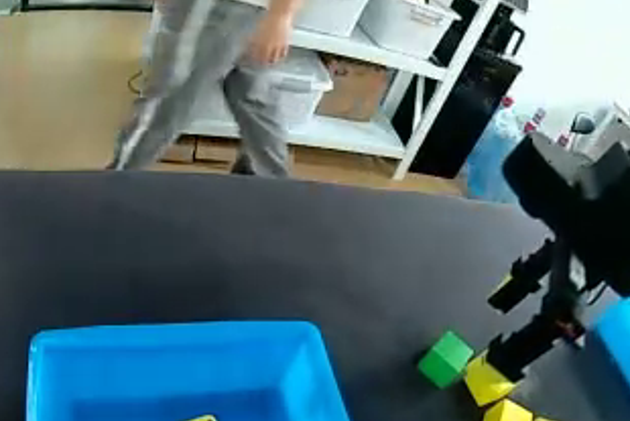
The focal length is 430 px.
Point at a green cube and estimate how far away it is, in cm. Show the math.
Position in the image: (450, 352)
Opposite edges: (429, 378), (465, 342)
Apparent size = √((465 - 429)² + (378 - 342)²) = 51 px
Actual size ≈ 4.2 cm
Depth = focal length · actual size / apparent size = 430 · 4.2 / 51 = 35.4 cm
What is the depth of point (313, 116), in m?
1.67
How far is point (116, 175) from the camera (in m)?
0.35
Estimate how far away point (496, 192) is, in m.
1.84
